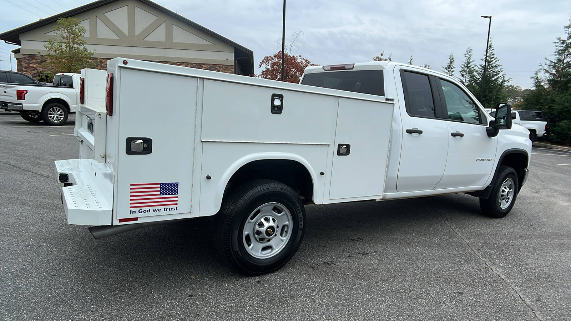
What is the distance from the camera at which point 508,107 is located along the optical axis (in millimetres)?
4961

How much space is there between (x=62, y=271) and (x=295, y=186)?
2283 mm

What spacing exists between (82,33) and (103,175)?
26870mm

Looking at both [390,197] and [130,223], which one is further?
[390,197]

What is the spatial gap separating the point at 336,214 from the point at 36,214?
393 centimetres

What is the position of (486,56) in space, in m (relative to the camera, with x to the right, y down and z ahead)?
(14.91, -7.67, 27.12)

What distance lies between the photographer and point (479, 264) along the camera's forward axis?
12.8ft

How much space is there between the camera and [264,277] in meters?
3.35

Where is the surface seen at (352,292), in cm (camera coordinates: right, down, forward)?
(58, 113, 315)

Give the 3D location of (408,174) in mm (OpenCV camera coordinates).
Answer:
(1445, 170, 4320)

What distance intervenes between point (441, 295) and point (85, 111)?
12.5ft

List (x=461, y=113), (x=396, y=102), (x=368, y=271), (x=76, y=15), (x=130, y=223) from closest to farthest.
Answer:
(x=130, y=223) → (x=368, y=271) → (x=396, y=102) → (x=461, y=113) → (x=76, y=15)

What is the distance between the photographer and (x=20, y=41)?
1043 inches

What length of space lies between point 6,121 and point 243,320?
16.0m

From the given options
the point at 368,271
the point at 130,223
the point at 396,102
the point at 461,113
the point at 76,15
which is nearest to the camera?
the point at 130,223

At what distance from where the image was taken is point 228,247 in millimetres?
3064

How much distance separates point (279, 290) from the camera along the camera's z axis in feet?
10.2

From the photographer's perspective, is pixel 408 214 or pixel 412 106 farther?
pixel 408 214

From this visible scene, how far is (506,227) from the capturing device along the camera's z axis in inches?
210

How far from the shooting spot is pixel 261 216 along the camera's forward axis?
10.7 feet

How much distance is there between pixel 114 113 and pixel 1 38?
31.4 m

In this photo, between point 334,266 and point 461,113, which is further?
point 461,113

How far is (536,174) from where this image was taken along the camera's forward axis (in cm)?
1027
